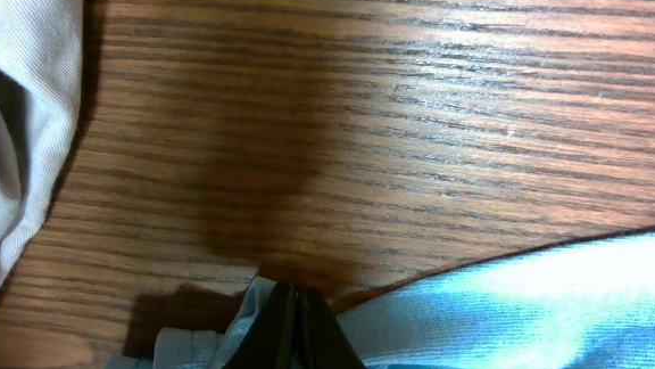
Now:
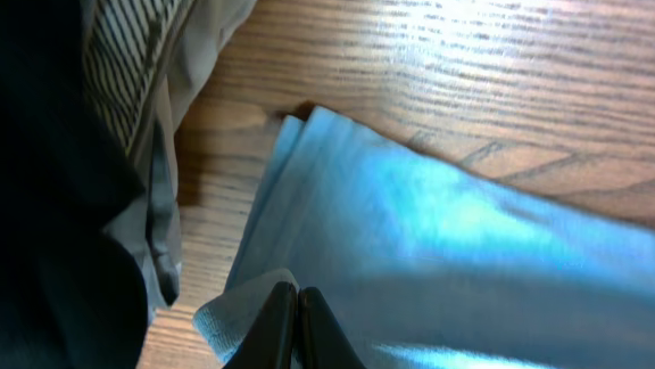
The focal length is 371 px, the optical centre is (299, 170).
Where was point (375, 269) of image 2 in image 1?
out of view
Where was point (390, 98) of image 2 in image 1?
hidden
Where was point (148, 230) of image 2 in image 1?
out of view
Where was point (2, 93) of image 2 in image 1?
moved
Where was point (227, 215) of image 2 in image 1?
out of view
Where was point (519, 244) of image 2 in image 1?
out of view
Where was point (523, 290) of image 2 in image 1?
out of view
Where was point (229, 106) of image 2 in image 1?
[37, 333]
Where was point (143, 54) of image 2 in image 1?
moved
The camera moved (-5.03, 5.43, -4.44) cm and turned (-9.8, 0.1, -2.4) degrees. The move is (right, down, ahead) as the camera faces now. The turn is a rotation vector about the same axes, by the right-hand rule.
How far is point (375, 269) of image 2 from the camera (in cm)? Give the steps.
Match in image 1: out of view, so can't triangulate
Depth ≈ 17.8 cm
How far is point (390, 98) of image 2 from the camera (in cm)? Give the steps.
Match in image 1: hidden, so can't triangulate
Depth ≈ 15.3 cm
